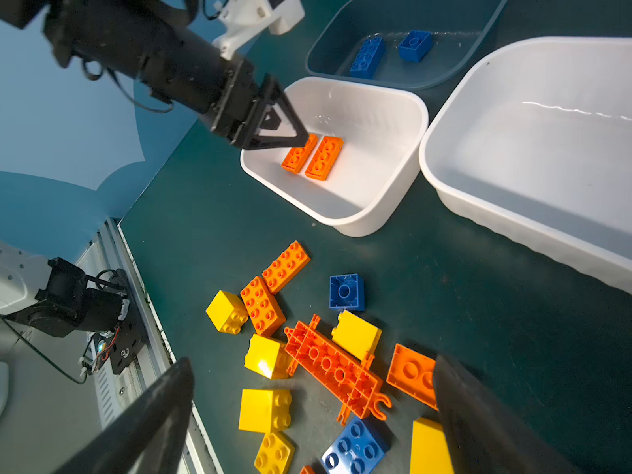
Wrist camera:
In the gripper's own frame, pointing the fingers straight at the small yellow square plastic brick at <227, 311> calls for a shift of 9.6 cm left and 16.0 cm down.
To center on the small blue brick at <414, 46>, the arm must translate right.
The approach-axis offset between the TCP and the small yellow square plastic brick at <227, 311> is 18.7 cm.
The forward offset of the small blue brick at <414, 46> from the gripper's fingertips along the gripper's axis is 37.4 cm.
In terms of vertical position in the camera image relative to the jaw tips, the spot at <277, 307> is further up.
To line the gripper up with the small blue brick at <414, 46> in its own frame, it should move 15.7 cm right and 12.1 cm up.
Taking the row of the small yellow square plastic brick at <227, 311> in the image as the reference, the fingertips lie below it.
